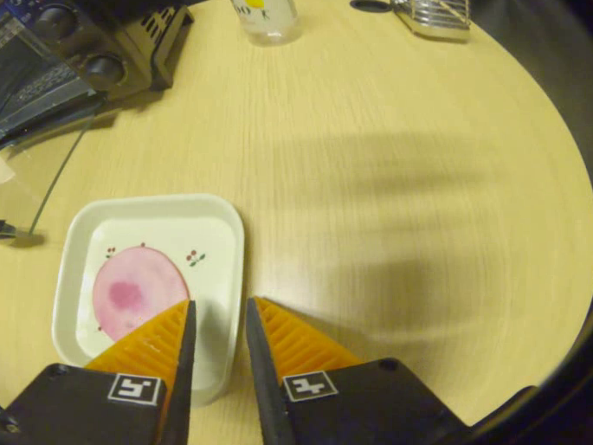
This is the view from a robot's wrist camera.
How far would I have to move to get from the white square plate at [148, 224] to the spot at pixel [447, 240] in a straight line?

201 millimetres.

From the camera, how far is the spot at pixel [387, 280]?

151 millimetres.

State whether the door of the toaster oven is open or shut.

The toaster oven's door is open.

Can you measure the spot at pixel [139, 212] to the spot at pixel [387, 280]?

171 millimetres.

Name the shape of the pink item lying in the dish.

Round, like a disc

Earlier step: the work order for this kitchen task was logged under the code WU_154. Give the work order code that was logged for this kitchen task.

WU_154

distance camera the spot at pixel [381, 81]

202 millimetres.

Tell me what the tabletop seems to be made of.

It seems to be made of light-coloured wood or a wood-look laminate.

